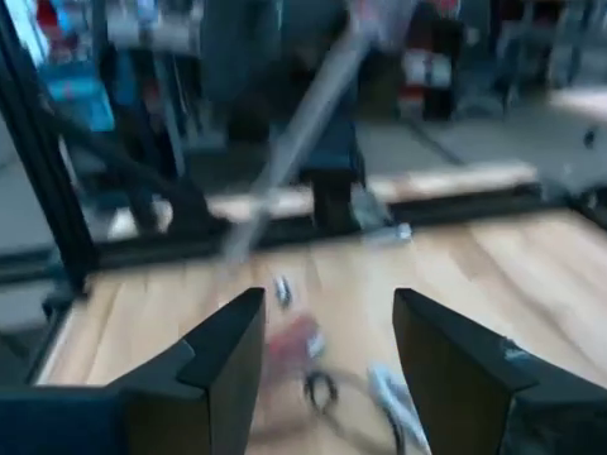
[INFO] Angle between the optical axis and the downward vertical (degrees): 60°
